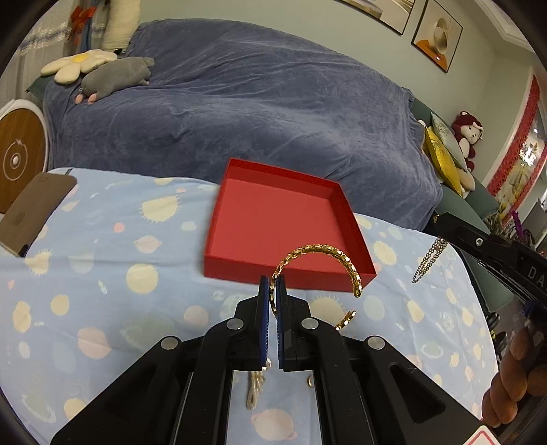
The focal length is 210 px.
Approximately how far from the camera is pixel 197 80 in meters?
0.866

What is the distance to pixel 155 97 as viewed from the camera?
2.233 feet

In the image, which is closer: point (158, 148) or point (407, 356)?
point (407, 356)

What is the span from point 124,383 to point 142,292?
209 millimetres

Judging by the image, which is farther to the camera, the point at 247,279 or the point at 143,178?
the point at 143,178

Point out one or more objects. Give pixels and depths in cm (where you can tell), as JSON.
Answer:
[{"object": "gold link bracelet", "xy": [323, 249]}, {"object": "chain", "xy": [425, 262]}, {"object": "open red box", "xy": [273, 212], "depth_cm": 38.9}, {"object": "blue-covered sofa", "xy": [239, 109], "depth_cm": 76.6}]

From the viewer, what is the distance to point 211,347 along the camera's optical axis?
6.4cm

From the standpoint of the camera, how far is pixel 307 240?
0.365 meters

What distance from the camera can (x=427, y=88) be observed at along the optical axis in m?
1.170

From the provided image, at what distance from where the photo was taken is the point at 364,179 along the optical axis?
864mm

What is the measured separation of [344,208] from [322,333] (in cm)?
36.8

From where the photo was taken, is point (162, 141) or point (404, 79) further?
point (404, 79)

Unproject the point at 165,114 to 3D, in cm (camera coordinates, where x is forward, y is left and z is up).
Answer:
(64.2, 41.6, 43.8)

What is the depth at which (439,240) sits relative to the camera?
0.139 metres

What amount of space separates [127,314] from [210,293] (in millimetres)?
110

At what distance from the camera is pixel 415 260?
1.401 feet

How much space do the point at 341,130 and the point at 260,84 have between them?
48.4 centimetres

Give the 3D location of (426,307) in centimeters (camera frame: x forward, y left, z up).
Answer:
(33.2, -31.1, -15.8)
